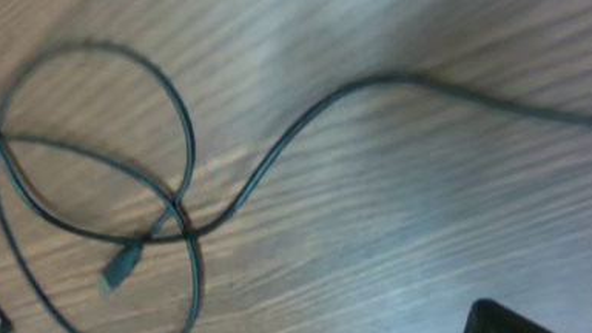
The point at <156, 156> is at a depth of 28.4 cm.
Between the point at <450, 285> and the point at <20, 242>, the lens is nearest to the point at <450, 285>.
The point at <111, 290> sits 32.2 cm from the camera.
